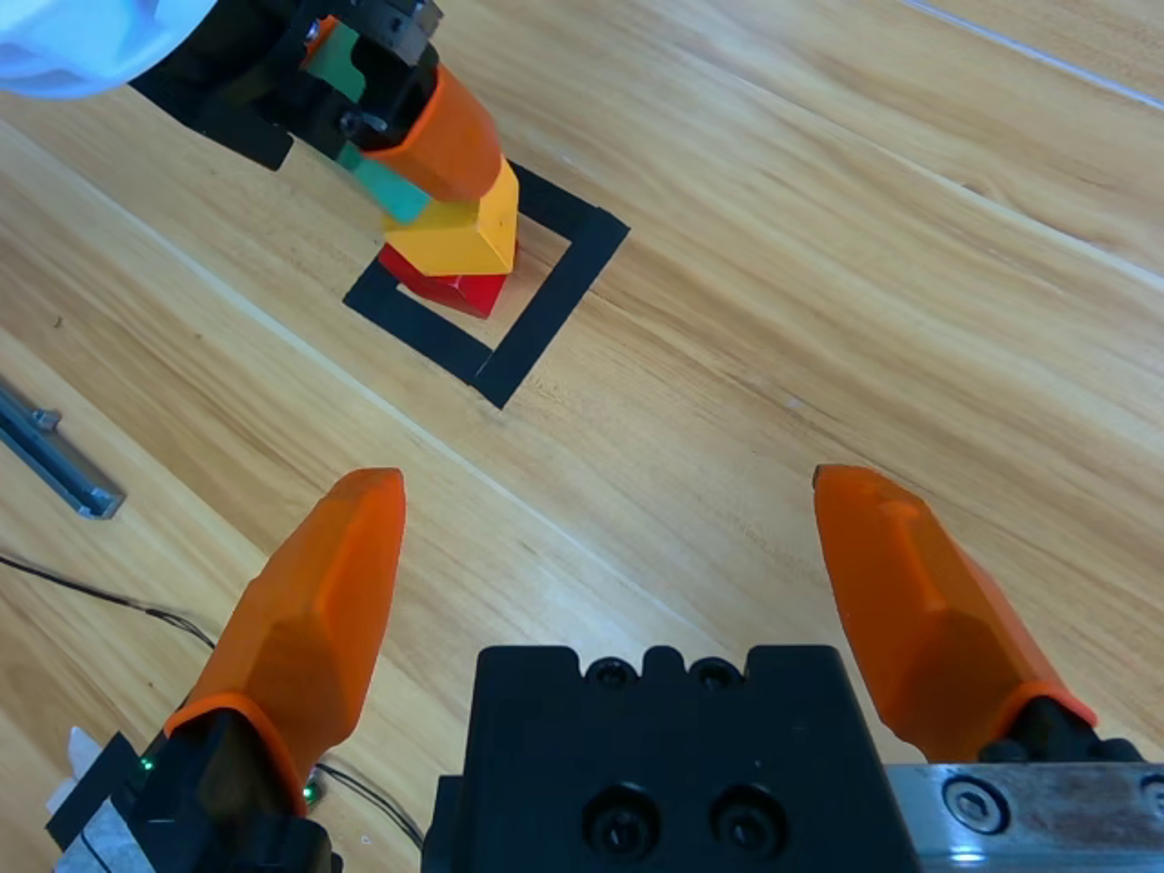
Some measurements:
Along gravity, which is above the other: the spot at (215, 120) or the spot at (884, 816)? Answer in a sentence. The one that's higher is the spot at (884, 816).
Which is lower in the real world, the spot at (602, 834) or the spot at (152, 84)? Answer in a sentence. The one that's lower is the spot at (152, 84).
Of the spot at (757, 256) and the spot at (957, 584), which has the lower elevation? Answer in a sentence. Of the spot at (757, 256) and the spot at (957, 584), the spot at (757, 256) is lower.
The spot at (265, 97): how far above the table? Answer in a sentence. The spot at (265, 97) is 16.9 centimeters above the table.
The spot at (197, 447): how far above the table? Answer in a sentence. Relative to the table, the height of the spot at (197, 447) is 0.0 centimeters.
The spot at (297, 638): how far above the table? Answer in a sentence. Relative to the table, the height of the spot at (297, 638) is 21.1 centimeters.
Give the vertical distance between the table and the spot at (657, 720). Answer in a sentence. The spot at (657, 720) is 22.5 centimeters above the table.
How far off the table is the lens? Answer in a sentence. The lens's height over the table is 30.2 centimeters.
